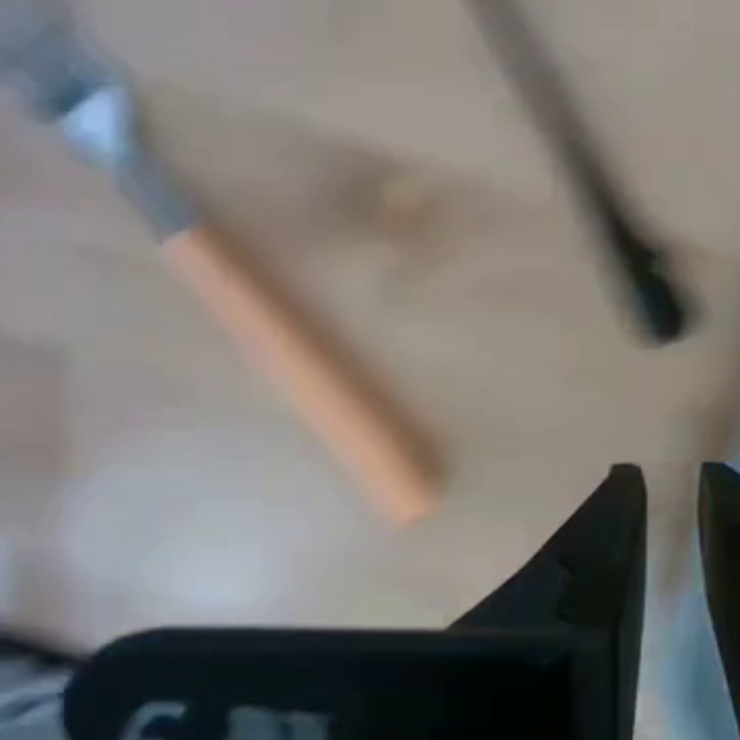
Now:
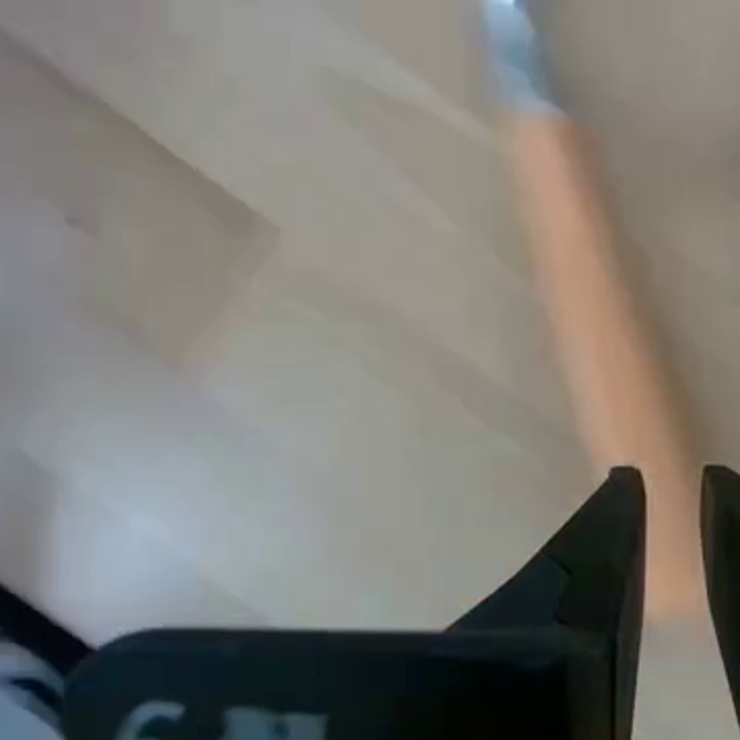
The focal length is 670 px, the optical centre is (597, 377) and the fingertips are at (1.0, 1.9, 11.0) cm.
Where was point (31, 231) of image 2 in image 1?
out of view
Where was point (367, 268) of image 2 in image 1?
[131, 353]
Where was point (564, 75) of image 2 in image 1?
[188, 181]
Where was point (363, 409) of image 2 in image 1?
[174, 446]
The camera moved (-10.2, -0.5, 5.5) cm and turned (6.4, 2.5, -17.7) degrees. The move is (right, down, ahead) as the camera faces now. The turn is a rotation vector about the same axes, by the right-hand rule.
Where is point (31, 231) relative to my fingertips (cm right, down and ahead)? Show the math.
Match in image 1: out of view, so can't triangulate
Depth ≈ 16.8 cm
Right of the camera ≈ -14.4 cm
Down from the camera ≈ -3.7 cm
From the fingertips = (right, down, depth) - fingertips = (-14.4, -3.7, 16.8) - (1.0, 1.9, 11.0) = (-15.4, -5.6, 5.8) cm
Between the fingers? no
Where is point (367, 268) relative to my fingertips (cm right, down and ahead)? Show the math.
Match in image 1: (131, 353)
Lens distortion: small
Corrected for the turn = (131, 353) rotated by (-6.4, -2.5, 17.7) degrees = (110, 279)
Shift in x = 110 - 367 = -257 px
Pixels from centre = 110 - 597 = -487 px
Depth = (focal length · move right - pixels from centre · move ahead) / shift = (670 · (-10.2) - (-487) · 5.5) / (-257) = (-6834 - (-2678.5)) / (-257) = -4155.5 / (-257) = 16.2 cm
Right of the camera = (x - centre x) · depth / focal length = (367 - 597) · 16.2 / 670 = -5.6 cm
Down from the camera = (y - centre y) · depth / focal length = (268 - 377) · 16.2 / 670 = -2.6 cm
From the fingertips = (right, down, depth) - fingertips = (-5.6, -2.6, 16.2) - (1.0, 1.9, 11.0) = (-6.6, -4.5, 5.2) cm
Between the fingers? no
